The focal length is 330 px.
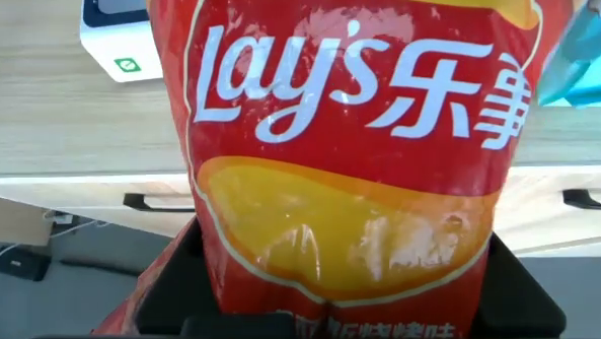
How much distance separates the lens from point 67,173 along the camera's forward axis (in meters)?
0.259

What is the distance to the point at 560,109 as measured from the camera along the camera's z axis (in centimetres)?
22.4

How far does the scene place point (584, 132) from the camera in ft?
0.724

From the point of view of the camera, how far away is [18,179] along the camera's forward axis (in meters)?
0.261

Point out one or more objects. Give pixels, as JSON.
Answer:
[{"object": "blue packet", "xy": [592, 49]}, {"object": "chips bag", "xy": [350, 140]}]
